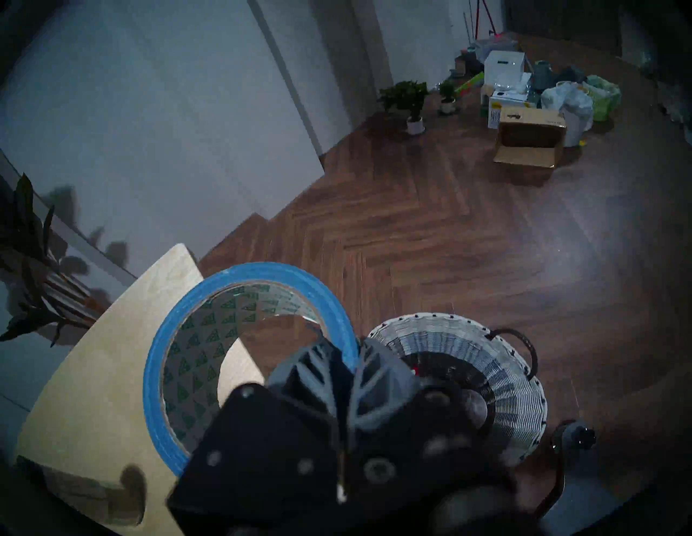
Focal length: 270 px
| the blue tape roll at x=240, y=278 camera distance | 0.12 m |
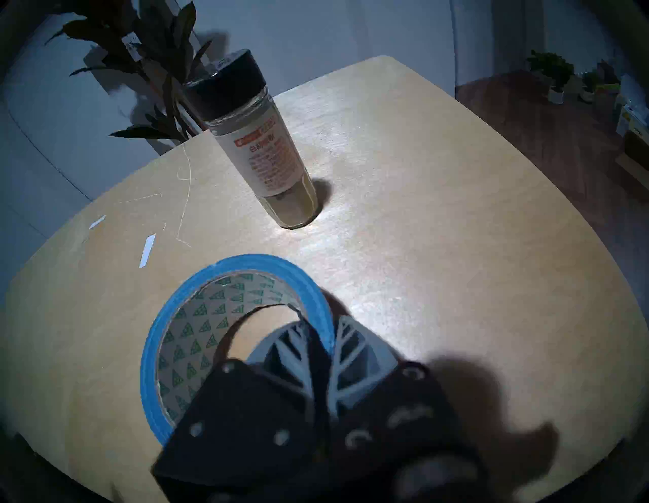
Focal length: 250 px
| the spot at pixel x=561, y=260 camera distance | 0.12 m |
